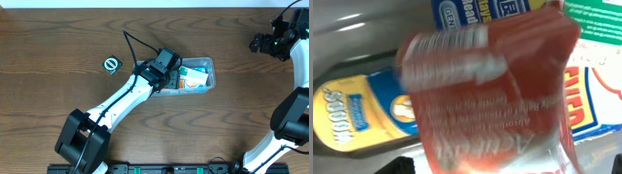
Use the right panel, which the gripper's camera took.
Figure out the distance from the fingertips to the brown bottle at (331, 112). (Unit: millimeters)
94 mm

